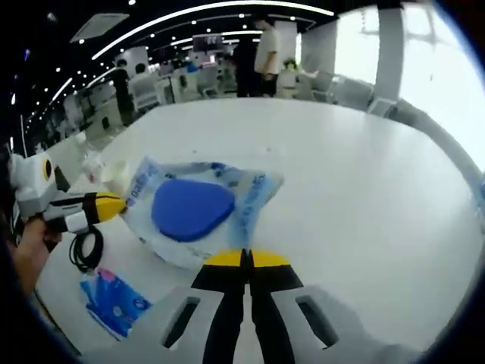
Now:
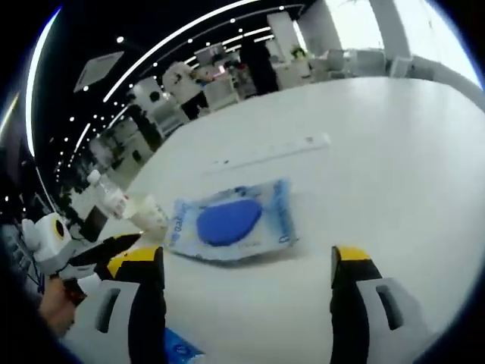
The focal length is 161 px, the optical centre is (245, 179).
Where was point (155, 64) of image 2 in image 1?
[152, 36]
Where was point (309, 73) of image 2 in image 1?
[294, 86]
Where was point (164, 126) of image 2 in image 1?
[140, 100]
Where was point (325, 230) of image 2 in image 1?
[263, 220]
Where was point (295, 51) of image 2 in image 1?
[287, 62]
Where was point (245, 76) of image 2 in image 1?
[231, 71]
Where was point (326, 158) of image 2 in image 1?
[277, 167]
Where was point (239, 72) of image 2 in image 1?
[227, 66]
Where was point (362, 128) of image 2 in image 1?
[317, 151]
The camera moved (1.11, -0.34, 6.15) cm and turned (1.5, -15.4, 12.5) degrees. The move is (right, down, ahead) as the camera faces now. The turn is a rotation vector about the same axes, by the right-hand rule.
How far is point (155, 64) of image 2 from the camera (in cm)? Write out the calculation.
In image 1: (152, 36)
Lens distortion: too large to triangulate
Depth ≈ 361.2 cm
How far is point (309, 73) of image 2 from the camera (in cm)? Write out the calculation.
In image 1: (294, 86)
Lens distortion: too large to triangulate
Depth ≈ 225.9 cm
